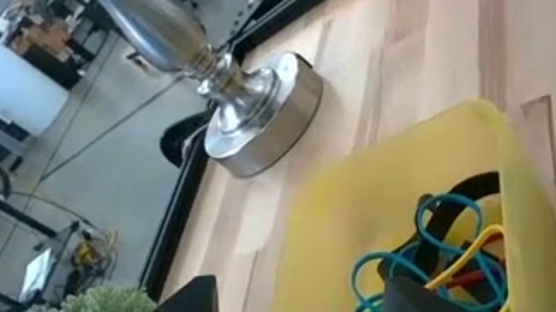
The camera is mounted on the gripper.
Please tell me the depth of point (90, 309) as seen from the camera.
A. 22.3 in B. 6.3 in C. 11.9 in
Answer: C
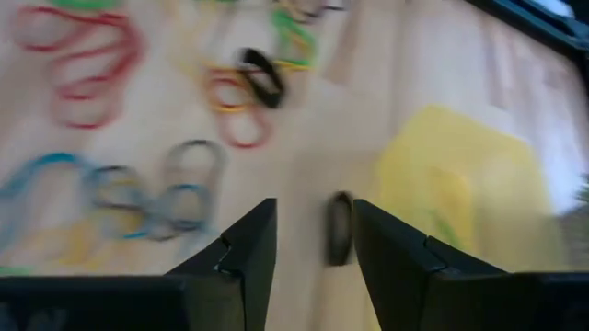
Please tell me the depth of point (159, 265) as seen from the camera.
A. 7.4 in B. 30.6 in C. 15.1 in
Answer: A
